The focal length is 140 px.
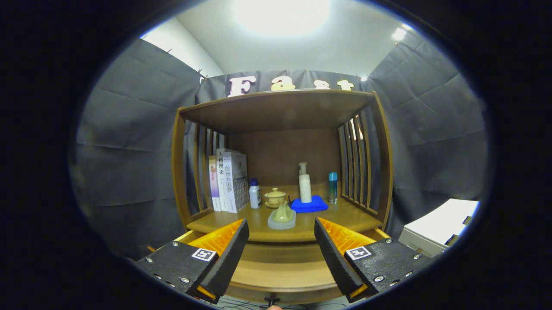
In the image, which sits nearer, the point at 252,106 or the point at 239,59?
the point at 252,106

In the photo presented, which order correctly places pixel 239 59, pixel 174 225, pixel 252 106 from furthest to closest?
pixel 239 59 > pixel 174 225 > pixel 252 106

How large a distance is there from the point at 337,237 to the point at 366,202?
1.111ft

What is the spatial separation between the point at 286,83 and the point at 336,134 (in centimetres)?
86.3

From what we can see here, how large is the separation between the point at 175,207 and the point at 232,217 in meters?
0.670

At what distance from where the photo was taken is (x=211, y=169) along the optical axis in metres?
0.471

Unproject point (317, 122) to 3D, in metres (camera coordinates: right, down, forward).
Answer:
(0.147, -0.169, 0.512)

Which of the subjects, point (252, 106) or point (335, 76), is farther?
point (335, 76)

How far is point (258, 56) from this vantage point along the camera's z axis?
6.667ft

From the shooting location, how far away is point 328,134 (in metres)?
0.619

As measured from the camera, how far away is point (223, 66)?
86.81 inches

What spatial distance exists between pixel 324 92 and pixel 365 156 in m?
0.235

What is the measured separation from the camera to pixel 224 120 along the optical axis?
430 millimetres

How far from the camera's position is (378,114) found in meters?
0.264

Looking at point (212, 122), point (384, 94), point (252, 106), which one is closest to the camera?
point (252, 106)

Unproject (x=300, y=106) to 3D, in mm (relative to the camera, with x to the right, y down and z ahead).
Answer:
(58, -170, 354)

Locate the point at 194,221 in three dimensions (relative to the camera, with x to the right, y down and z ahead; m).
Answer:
(-0.262, 0.216, 0.339)

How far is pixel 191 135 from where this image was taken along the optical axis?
0.960m

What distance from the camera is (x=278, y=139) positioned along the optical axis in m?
0.635

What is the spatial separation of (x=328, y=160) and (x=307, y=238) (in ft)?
1.405

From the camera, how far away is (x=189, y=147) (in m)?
0.944

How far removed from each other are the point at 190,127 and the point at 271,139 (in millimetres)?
811

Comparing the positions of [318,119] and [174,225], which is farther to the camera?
[174,225]
